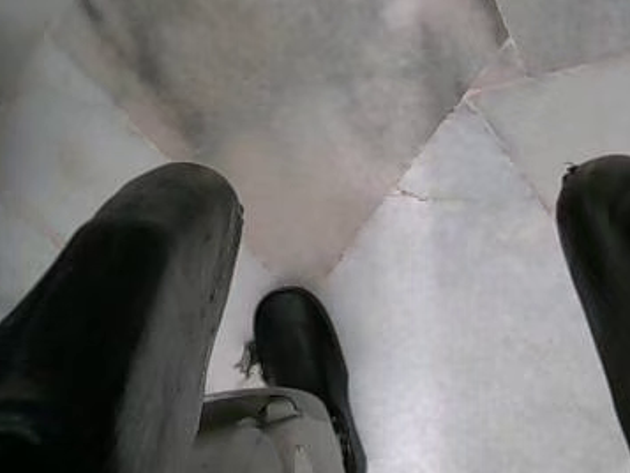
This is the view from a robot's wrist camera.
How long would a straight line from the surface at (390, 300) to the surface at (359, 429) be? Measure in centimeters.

12.1 centimeters

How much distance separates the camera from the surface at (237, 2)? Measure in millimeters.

631 millimeters

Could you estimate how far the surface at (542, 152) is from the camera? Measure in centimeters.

62.0 centimeters

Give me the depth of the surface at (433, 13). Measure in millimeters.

622 millimeters

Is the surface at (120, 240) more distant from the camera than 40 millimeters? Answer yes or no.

yes

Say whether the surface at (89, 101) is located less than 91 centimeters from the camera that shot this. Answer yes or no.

yes

